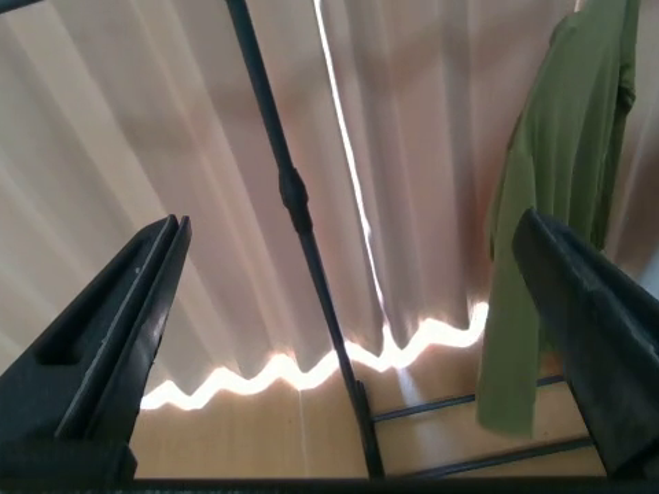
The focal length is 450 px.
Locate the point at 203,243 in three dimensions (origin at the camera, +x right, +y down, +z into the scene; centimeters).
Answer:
(-28.6, -0.9, 101.0)

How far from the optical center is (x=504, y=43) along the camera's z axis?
2.656 ft

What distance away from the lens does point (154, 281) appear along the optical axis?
0.136 meters

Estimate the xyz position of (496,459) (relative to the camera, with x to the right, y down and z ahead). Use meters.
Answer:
(0.391, 0.500, 1.074)

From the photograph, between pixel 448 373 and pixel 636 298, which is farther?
pixel 448 373

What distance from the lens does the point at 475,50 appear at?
810mm

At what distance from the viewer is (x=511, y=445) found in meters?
1.084

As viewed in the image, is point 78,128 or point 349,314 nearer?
point 78,128

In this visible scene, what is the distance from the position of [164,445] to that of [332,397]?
506 millimetres

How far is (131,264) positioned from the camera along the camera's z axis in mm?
137

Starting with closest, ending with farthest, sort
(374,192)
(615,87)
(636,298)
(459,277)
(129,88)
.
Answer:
(636,298), (615,87), (129,88), (374,192), (459,277)

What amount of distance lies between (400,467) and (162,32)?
41.53 inches

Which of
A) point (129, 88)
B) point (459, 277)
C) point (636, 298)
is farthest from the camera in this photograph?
point (459, 277)

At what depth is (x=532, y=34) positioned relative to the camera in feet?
2.636

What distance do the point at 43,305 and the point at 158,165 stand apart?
0.510 m

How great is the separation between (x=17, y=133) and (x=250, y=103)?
0.422 metres

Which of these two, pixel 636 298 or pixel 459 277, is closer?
pixel 636 298

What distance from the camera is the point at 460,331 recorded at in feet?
4.232

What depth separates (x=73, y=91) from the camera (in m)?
0.762

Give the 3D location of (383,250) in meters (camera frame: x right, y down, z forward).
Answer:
(0.121, 0.006, 1.050)

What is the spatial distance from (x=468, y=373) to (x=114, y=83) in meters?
1.079

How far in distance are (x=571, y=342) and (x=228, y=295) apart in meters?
1.051

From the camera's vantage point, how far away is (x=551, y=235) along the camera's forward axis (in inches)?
5.92
